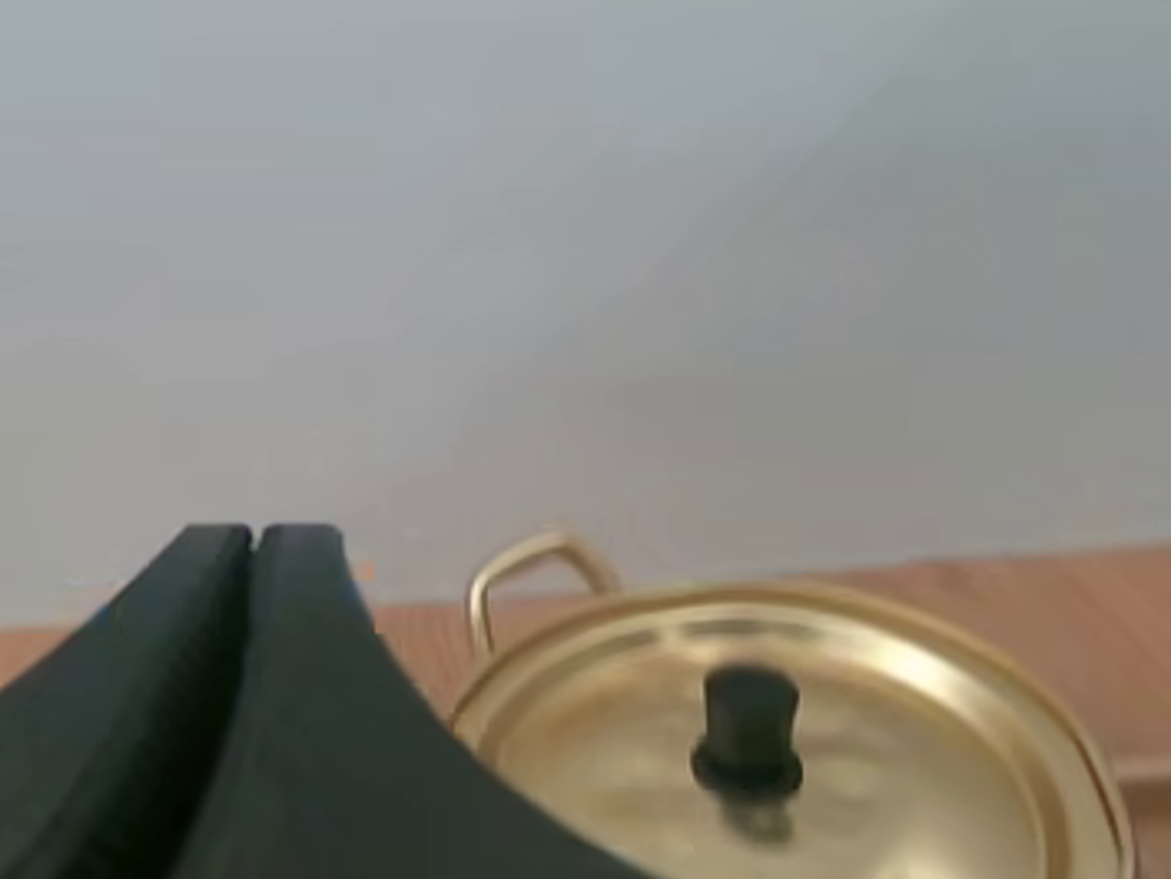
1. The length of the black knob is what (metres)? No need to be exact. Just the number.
0.03
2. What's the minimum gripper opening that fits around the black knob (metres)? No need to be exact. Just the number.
0.02
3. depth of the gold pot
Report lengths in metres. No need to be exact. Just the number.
0.31
